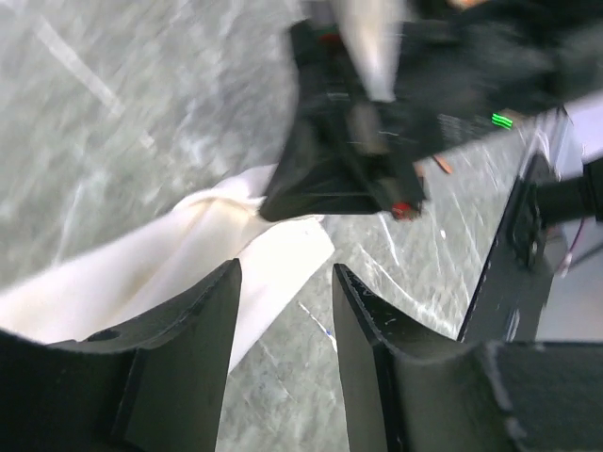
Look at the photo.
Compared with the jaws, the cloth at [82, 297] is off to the left.
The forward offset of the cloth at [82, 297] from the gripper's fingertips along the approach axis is 0.9 centimetres.
